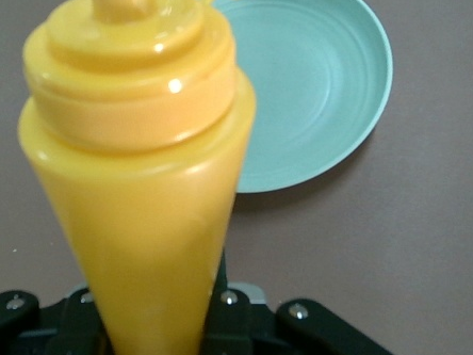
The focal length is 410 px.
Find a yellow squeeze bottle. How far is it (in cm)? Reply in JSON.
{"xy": [136, 117], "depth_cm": 6.7}
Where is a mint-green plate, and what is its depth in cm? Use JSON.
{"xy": [314, 51], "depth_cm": 32.1}
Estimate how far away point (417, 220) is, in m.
0.253
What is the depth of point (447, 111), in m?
0.281
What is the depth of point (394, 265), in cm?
24.3
